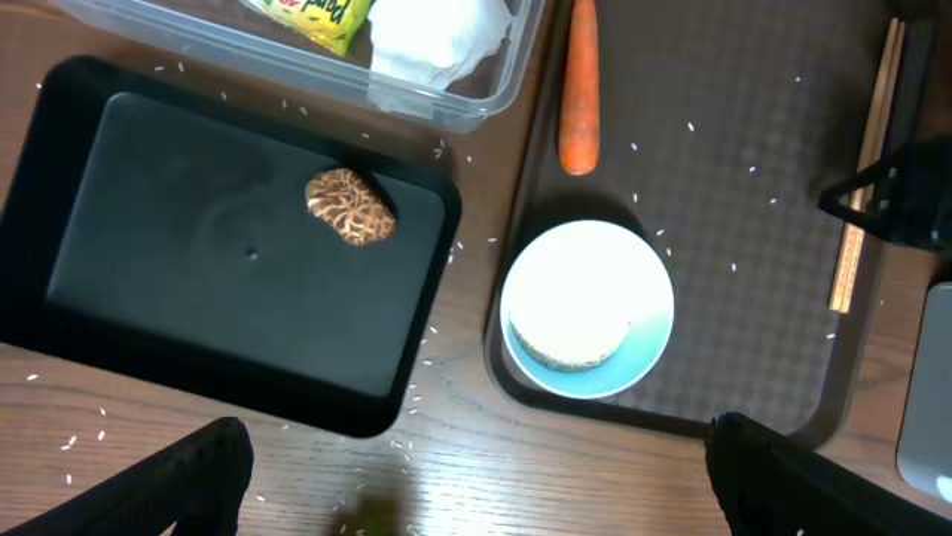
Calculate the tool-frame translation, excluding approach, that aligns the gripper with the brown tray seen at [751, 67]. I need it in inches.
To center the brown tray seen at [751, 67] on the tool axis, the gripper moves 8.5 inches to the right and 1.9 inches up.
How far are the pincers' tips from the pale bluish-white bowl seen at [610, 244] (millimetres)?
Something like 265 millimetres.
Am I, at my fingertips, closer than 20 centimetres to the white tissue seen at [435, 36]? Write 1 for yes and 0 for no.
0
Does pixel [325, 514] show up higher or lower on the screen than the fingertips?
Pixel [325, 514] is lower in the frame.
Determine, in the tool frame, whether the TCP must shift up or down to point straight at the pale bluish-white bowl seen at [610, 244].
It's down.
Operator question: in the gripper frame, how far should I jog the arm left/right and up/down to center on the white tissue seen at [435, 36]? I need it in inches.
The gripper should go 1.2 inches to the left and 2.7 inches up.
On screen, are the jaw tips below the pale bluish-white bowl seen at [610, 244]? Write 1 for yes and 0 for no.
1.
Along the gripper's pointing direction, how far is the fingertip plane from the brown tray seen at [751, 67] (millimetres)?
Estimated 340 millimetres.
